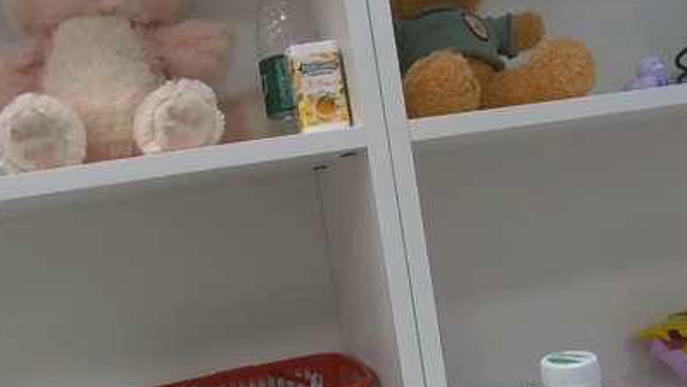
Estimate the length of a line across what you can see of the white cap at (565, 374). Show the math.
Real span ≈ 3.2 cm
Edges: (541, 374), (599, 374)
Span in pixels = 599 − 541 = 58 px
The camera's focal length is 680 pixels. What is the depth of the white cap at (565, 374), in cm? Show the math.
Distance from the camera = focal length × real span / span in pixels = 680 × 3.2 / 58 = 37.5 cm
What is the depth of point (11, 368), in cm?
73.3
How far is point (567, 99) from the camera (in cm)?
59.5
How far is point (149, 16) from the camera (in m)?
0.653
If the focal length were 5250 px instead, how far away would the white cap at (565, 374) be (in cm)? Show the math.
Distance from the camera = focal length × real span / span in pixels = 5250 × 3.2 / 58 = 289.7 cm
